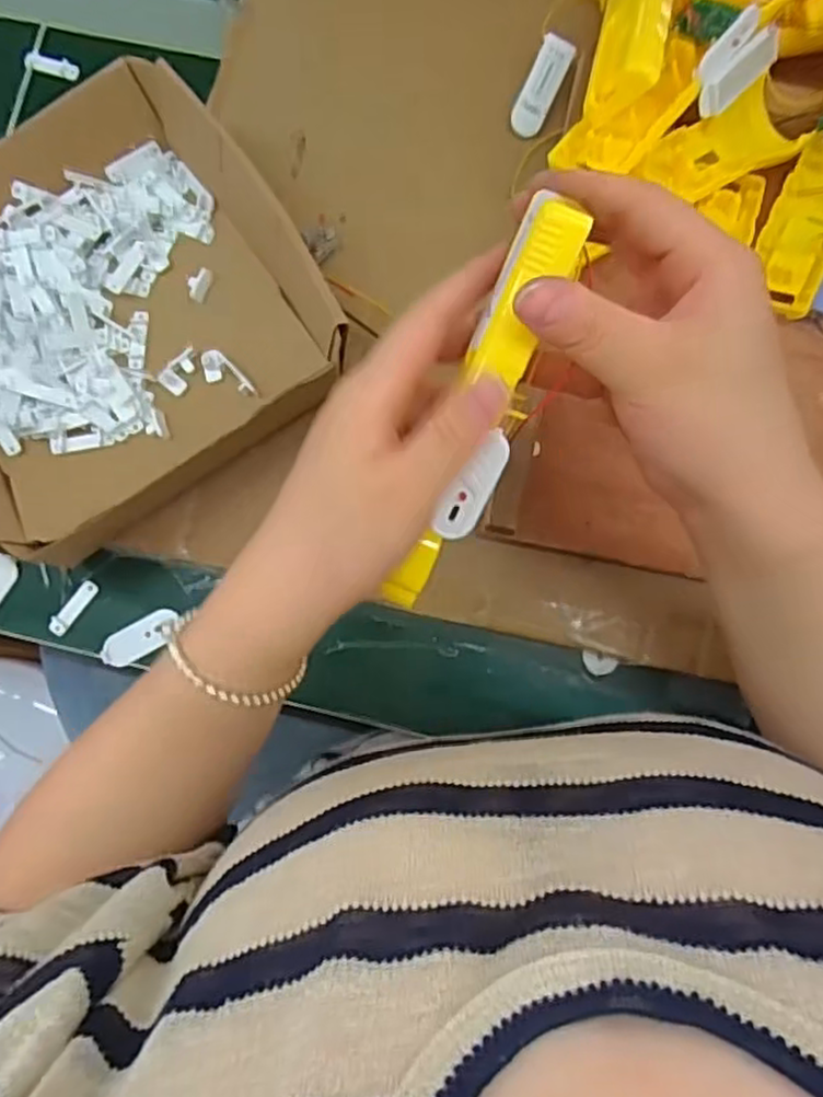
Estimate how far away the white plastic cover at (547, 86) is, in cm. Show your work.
Endpoints: (563, 38), (518, 137)
True size ≈ 6.7 cm
Size in the image = √((563 - 518)² + (137 - 38)²) = 109 px
Focal length ≈ 750 px
Distance from the camera = focal length · true size / size in the image = 750 · 6.7 / 109 = 46.1 cm
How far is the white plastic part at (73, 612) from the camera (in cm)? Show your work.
Endpoints: (94, 582), (51, 633)
True size ≈ 4.0 cm
Size in the image = √((94 - 51)² + (633 - 582)²) = 67 px
Distance from the camera = focal length · true size / size in the image = 750 · 4.0 / 67 = 44.8 cm
